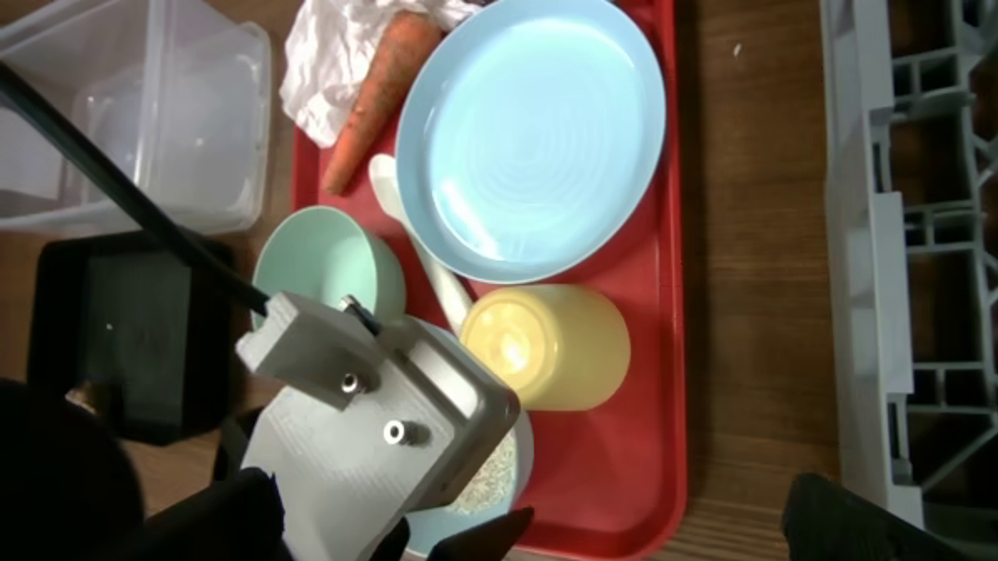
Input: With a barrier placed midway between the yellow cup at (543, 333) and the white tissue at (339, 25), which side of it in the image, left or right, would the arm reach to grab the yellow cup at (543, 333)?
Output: right
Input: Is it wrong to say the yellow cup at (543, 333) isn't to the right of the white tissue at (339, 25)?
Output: yes
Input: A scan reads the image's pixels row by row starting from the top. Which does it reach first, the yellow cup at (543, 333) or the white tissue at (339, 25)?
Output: the white tissue
